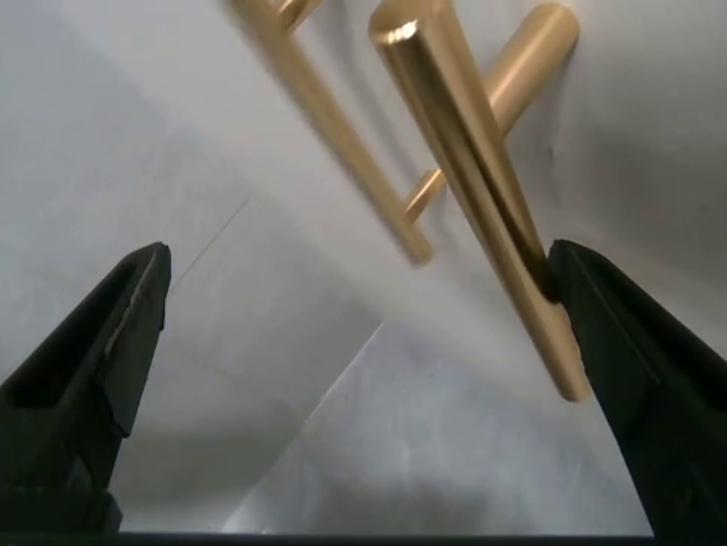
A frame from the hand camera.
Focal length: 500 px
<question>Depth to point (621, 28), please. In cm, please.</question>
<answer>16.8</answer>
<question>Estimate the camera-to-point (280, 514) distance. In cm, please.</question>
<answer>84.8</answer>
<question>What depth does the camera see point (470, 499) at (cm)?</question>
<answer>69.8</answer>
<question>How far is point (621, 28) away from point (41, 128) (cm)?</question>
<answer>43.5</answer>
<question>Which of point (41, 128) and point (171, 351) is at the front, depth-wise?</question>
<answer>point (41, 128)</answer>
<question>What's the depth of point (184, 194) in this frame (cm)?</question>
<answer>51.8</answer>
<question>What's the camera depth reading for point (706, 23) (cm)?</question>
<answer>15.2</answer>
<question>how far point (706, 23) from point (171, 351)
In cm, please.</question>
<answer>57.9</answer>
